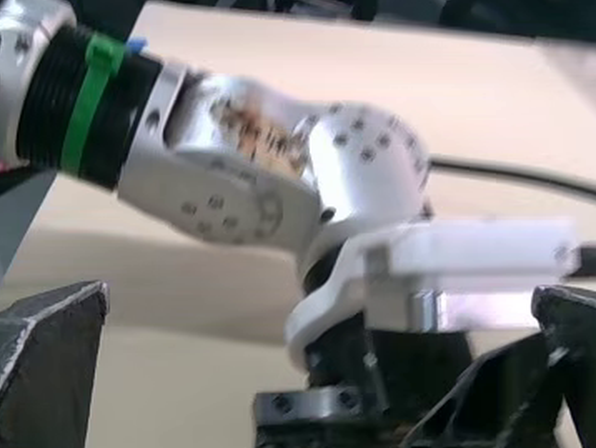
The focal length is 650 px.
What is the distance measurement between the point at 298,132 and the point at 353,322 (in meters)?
0.084

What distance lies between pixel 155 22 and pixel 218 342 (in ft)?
1.336

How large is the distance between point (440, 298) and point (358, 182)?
0.085 metres

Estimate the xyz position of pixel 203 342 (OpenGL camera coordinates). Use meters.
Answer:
(-0.039, -0.049, -0.274)

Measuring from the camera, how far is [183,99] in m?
0.248

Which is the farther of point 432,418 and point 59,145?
point 59,145

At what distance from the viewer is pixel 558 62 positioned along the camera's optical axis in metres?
0.640

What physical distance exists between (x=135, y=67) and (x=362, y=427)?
15.3 cm

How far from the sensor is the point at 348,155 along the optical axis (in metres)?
0.247

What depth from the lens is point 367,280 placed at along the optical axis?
0.189 metres

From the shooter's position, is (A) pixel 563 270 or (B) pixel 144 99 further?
(B) pixel 144 99

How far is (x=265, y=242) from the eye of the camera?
0.863ft

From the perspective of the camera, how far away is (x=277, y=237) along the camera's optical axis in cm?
25.8

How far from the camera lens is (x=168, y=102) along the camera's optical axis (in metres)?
0.243

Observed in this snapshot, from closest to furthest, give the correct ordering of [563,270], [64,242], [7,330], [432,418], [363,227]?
1. [7,330]
2. [432,418]
3. [563,270]
4. [363,227]
5. [64,242]

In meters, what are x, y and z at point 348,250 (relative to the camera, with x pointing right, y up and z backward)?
(0.016, -0.008, -0.205)

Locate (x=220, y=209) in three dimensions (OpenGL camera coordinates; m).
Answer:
(-0.030, 0.006, -0.253)

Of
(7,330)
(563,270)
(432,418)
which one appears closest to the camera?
(7,330)

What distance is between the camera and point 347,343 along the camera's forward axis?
20.4cm

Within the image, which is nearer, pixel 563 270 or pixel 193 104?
pixel 563 270

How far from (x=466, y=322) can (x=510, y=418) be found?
0.079 metres

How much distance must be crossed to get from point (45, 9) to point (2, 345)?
20.5cm

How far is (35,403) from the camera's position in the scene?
7.1cm
